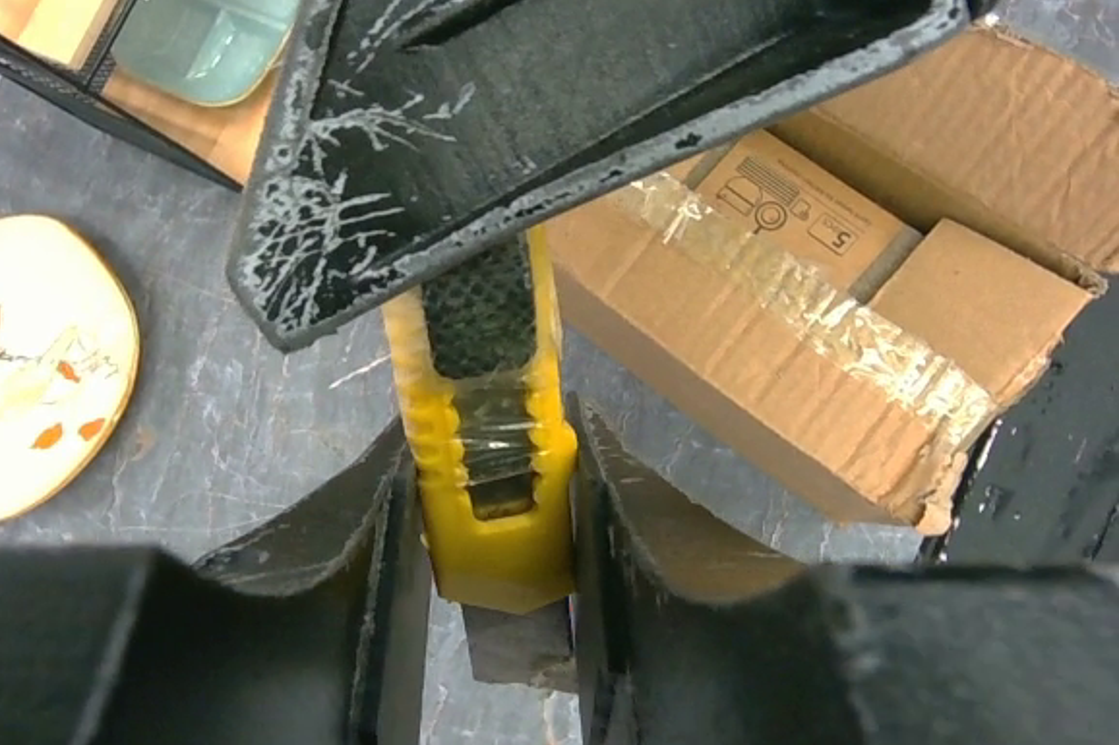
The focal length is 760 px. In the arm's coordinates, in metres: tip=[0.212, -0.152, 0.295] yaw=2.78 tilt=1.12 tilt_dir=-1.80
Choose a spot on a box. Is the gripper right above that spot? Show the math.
Box: pixel (984, 144)
Spot straight below the gripper: (502, 415)
Gap right in the picture ≈ 0.139 m
Gap up in the picture ≈ 0.105 m
Picture right, in the arm's axes = (cos(yaw), sin(yaw)) = (cos(2.78), sin(2.78)) = (-0.935, 0.354)
Picture up, in the arm's axes = (-sin(yaw), cos(yaw)) = (-0.354, -0.935)
Move = gap right × picture right + gap up × picture up = 0.139 × (-0.935, 0.354) + 0.105 × (-0.354, -0.935) = (-0.167, -0.049) m
New position = tip + move = (0.212, -0.152) + (-0.167, -0.049) = (0.045, -0.201) m
Distance to move = √((-0.167)² + (-0.049)²) = 0.174 m
Lined up (within 0.02 m)? 0.174 ≥ 0.02, so no
